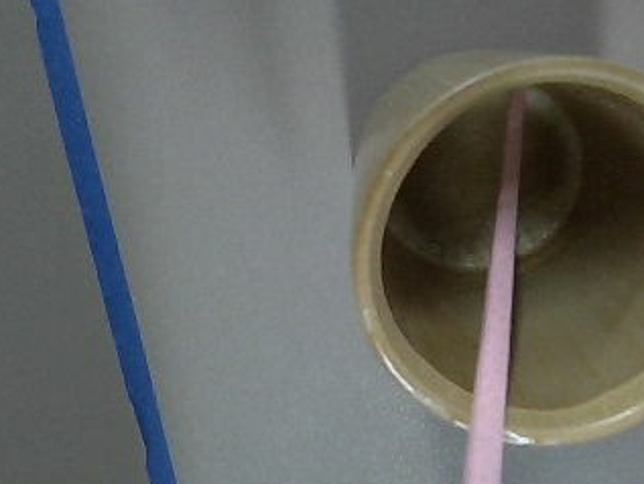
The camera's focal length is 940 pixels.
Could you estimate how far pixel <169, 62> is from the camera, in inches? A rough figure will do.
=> Looks like 12 in.
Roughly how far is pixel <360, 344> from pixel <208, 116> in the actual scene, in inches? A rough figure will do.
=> Around 4 in, point to point.
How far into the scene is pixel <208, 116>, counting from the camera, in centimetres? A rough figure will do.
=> 32 cm or so.
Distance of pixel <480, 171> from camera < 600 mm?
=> yes
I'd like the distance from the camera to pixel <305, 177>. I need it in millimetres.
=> Its depth is about 322 mm.
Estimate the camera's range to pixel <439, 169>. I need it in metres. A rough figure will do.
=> Maybe 0.31 m.
